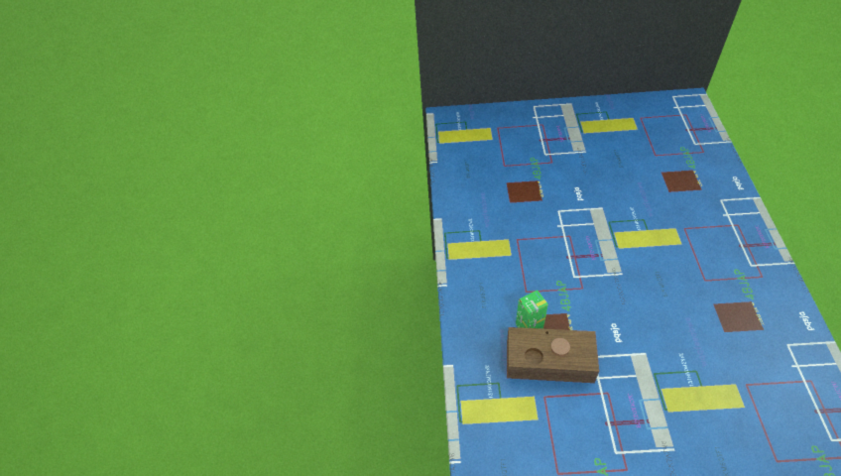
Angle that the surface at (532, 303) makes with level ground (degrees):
1 deg
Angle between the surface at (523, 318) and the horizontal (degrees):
90 deg
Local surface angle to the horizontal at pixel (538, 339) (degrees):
0 deg
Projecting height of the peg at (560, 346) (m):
0.007 m
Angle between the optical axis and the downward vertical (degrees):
38 deg
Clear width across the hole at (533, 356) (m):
0.034 m
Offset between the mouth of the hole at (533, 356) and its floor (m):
0.011 m
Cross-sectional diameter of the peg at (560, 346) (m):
0.034 m
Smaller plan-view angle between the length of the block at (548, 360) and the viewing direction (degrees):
81 deg
